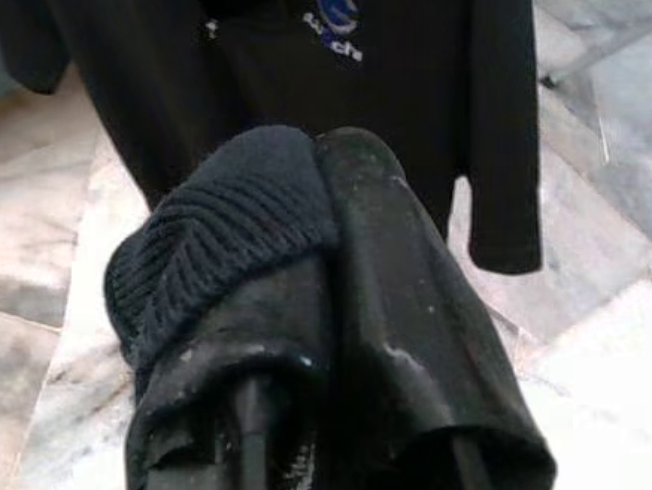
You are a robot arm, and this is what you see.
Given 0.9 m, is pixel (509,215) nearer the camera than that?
Yes

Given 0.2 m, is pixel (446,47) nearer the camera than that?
No

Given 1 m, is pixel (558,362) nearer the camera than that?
Yes

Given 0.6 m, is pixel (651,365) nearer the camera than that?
No

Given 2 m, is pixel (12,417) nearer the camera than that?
Yes

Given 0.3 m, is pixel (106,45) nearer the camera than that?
No

